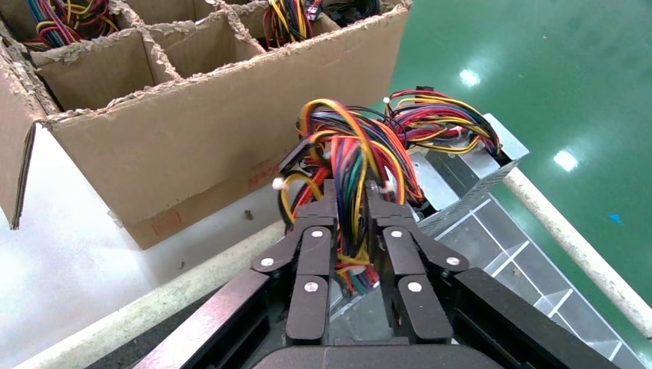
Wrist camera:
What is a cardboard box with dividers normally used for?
Storing or shipping items separately
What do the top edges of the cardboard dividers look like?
Rough and torn
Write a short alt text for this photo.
A black gripper holds a bundle of colourful wires next to a divided cardboard box.
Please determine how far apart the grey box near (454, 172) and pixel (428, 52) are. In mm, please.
1919 mm
